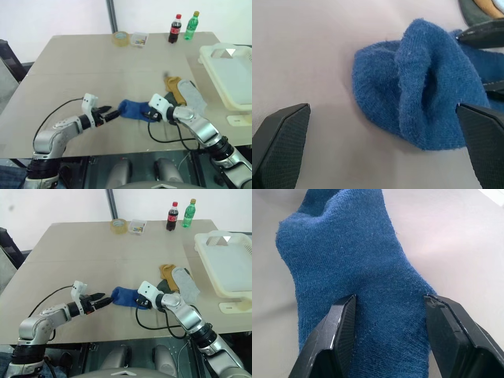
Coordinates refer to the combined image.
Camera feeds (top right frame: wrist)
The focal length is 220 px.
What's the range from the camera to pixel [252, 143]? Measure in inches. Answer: Around 2.5 in.
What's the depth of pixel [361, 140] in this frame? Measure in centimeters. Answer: Roughly 12.0 cm from the viewpoint.
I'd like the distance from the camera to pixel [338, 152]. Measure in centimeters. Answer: It's roughly 11.0 cm from the lens.
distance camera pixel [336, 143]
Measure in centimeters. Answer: Pixel [336, 143] sits about 11.2 cm away.
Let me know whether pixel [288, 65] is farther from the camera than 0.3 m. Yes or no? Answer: no
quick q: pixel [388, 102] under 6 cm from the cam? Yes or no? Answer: no
